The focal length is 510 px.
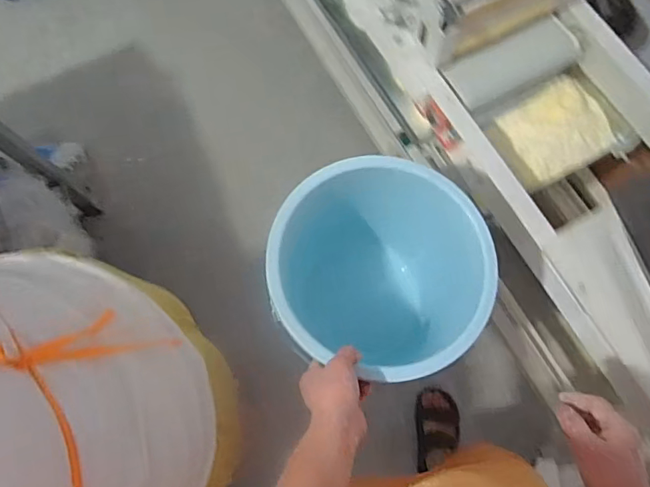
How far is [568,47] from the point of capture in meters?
1.061

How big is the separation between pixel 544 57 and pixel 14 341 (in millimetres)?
1086

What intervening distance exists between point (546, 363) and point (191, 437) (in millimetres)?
925

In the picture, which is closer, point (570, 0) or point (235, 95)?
point (570, 0)

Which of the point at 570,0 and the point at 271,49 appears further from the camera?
the point at 271,49

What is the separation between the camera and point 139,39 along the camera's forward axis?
203.9 cm

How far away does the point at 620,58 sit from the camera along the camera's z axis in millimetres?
1000

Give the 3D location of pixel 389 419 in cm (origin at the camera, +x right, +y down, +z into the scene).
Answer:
(17.9, 49.2, 140.9)

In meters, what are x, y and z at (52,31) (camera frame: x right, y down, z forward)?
(-1.079, -0.841, 2.003)

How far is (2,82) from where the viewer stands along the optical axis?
72.99 inches

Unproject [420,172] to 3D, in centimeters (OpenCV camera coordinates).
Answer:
(13.9, -10.3, 73.3)

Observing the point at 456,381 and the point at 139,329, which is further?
the point at 456,381

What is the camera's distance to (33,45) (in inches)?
77.53

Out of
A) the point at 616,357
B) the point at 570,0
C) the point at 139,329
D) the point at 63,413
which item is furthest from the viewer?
the point at 570,0

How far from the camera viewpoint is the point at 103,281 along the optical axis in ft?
2.075

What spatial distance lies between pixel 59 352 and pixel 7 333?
0.051 meters

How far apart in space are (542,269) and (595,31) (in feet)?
1.681

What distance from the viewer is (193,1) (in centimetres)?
206.2

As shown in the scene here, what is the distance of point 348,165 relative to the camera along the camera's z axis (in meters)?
0.725

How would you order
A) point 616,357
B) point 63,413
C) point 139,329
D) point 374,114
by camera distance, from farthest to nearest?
point 374,114, point 616,357, point 139,329, point 63,413

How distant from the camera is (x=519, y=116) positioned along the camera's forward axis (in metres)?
1.115

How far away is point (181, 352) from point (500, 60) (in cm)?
85.9

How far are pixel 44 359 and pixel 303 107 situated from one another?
1.649 meters
